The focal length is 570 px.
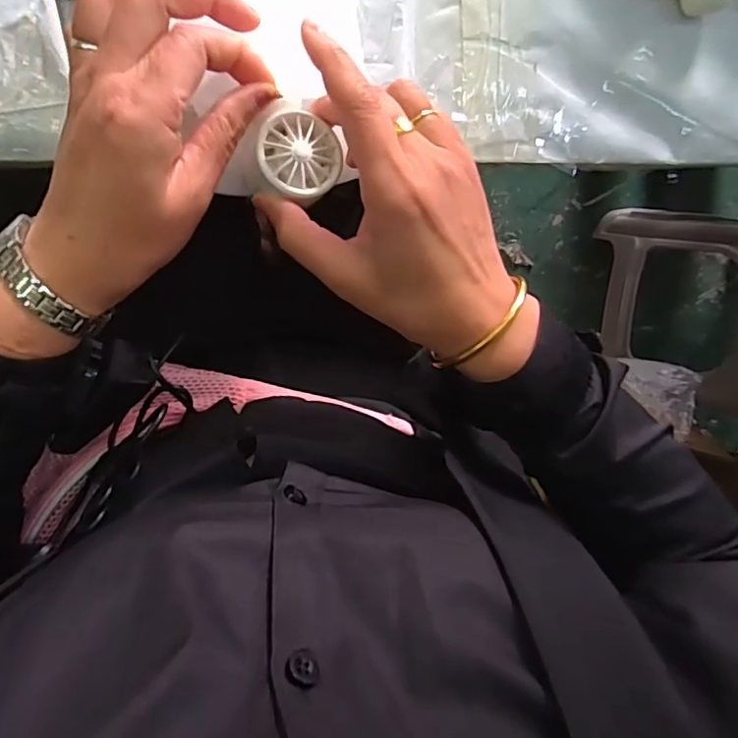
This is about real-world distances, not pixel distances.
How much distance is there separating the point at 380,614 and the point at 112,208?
18.9cm

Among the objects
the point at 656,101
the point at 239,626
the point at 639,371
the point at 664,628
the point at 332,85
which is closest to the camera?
the point at 239,626

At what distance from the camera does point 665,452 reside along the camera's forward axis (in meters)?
0.314

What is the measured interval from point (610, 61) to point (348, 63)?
20.1 centimetres

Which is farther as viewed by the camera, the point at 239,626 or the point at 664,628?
the point at 664,628

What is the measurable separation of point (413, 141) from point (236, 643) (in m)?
0.213

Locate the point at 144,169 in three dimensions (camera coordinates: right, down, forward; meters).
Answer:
(-0.092, -0.082, 0.220)

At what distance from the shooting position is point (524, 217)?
1.099 m

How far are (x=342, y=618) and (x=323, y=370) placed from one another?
0.193 m

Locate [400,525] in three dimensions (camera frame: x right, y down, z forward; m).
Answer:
(0.013, 0.062, 0.245)

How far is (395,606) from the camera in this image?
0.221m

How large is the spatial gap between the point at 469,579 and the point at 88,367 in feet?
0.722

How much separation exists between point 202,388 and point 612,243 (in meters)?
0.913

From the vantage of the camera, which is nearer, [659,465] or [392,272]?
[392,272]

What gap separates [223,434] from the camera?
0.332m

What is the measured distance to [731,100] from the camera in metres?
0.357

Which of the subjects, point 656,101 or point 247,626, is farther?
point 656,101

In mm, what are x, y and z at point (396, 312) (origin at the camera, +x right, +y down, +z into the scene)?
(13, -29, 274)

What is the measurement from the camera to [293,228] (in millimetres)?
276

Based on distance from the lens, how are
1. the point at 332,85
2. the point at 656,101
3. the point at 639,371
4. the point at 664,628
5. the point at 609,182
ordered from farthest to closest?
the point at 609,182
the point at 639,371
the point at 656,101
the point at 664,628
the point at 332,85

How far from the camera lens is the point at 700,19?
33.8cm

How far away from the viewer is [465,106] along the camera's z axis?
33.6cm

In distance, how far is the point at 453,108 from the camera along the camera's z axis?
33.4 centimetres
